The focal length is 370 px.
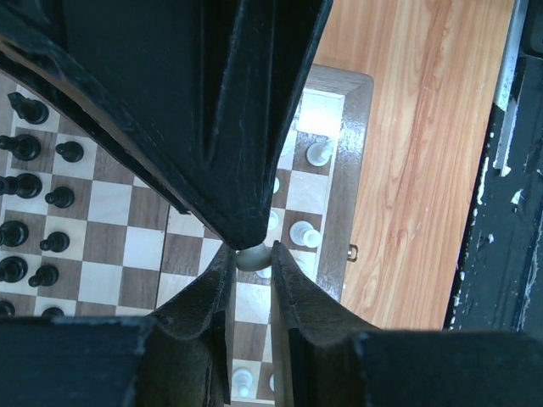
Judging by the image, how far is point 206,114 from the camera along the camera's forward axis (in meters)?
0.090

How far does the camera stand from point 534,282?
33.9 centimetres

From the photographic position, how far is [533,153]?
34.0 cm

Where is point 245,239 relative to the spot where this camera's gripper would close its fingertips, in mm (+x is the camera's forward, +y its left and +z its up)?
(-37, 1, 8)

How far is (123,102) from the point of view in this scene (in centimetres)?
7.2

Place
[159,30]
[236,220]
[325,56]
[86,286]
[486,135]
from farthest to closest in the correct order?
[486,135] > [325,56] > [86,286] > [236,220] > [159,30]

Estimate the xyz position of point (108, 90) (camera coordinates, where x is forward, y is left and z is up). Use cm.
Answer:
(6.9, 3.1, 2.2)

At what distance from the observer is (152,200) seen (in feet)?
0.898

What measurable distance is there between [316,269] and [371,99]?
141mm

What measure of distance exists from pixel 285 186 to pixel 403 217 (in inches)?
4.54

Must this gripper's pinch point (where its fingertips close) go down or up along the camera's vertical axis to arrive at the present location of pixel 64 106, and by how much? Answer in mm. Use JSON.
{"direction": "up", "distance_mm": 47}

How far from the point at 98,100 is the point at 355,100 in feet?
0.831

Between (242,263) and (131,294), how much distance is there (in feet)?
0.610

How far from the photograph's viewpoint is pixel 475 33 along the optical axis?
33.0cm

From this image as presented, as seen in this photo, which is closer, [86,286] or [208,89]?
[208,89]

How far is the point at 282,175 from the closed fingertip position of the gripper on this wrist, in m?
0.144

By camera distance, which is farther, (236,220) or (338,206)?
(338,206)

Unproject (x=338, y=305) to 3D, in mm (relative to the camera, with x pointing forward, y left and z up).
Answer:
(88, -16, -24)

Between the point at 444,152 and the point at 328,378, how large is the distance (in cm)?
32.4

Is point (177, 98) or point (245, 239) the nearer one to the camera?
point (177, 98)

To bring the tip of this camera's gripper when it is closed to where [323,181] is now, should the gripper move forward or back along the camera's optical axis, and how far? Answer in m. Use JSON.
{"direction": "forward", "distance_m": 0.142}

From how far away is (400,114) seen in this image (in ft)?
1.061

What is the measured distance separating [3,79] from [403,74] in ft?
1.038

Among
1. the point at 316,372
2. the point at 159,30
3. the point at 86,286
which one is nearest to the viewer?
the point at 316,372

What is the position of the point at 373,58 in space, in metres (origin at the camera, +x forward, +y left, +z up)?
(0.319, -0.088, 0.124)

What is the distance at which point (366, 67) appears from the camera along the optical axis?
0.318 m

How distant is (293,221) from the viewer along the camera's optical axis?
289 mm
